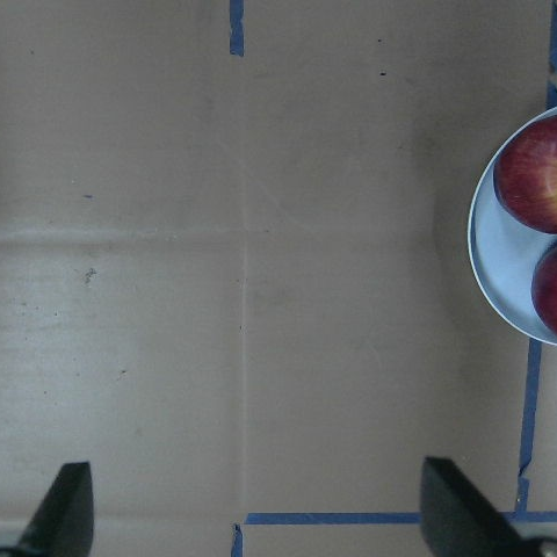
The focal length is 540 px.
Question: Quick check: is the end effector to the left of the apple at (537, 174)?
Answer: yes

Question: Horizontally speaking, would a leftward step take the gripper away from the plate at (506, 250)?
Answer: yes

Question: To move away from the apple, should the gripper go up or down in the image?
Answer: down

Question: Would the fingertips undershoot the apple if the gripper advanced 360 mm?
Answer: no

